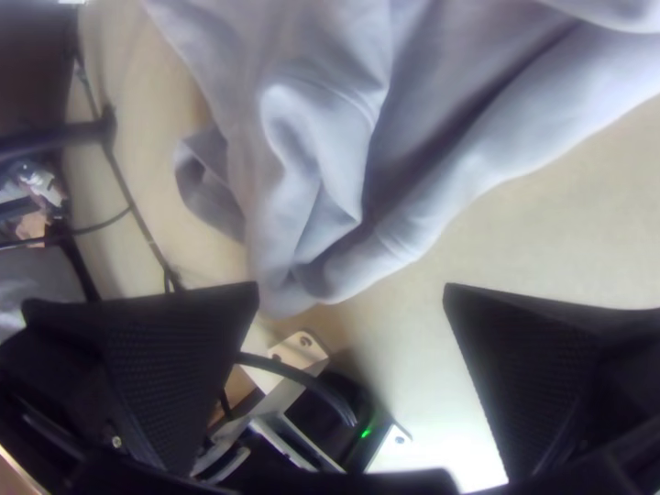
Input: Can you tell how far the shirt at pixel column 324, row 228 is from the camera (cm)? No need to be exact.
Output: 12
Input: Give the 3D distance separating the shirt at pixel column 324, row 228 and the point at column 580, row 269. In cm, please. No need to be exact.
Output: 11
Input: What's the camera depth reading for the point at column 455, row 375 (cm)? No need to be exact.
Output: 16
Input: What distance separates the point at column 419, row 52 from the point at column 319, row 94 (cm)? No need to be exact.
Output: 4
Input: what is distance of the point at column 319, row 94 to the camera
In cm, please. No need to be exact.
Output: 9
